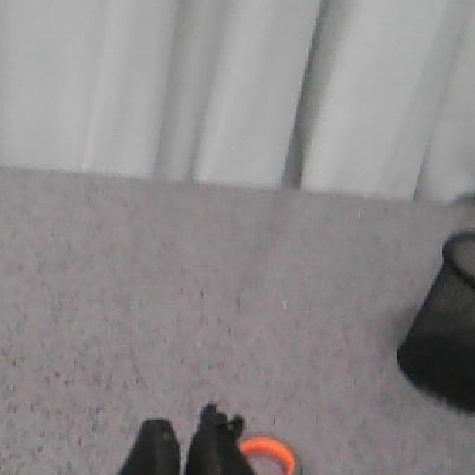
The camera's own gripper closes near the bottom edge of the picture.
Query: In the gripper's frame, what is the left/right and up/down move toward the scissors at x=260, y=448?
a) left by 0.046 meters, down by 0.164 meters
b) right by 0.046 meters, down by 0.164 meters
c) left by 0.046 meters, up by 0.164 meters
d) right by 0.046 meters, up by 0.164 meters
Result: b
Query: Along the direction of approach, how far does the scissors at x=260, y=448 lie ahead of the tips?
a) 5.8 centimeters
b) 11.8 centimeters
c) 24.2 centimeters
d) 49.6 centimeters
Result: c
